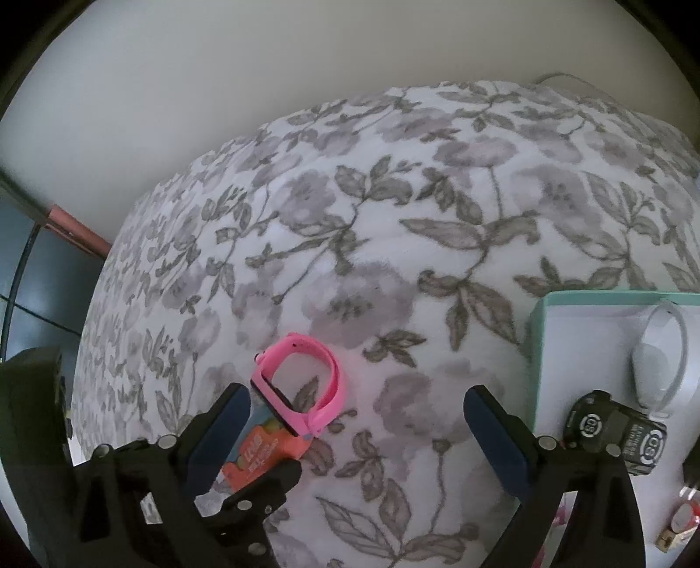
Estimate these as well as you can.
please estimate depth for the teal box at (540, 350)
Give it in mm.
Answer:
96 millimeters.
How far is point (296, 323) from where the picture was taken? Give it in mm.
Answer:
183 millimeters.
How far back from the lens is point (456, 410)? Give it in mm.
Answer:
127 millimeters.
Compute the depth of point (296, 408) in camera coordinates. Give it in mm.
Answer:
161 millimeters.
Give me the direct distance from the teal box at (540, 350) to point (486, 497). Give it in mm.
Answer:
83 millimeters.
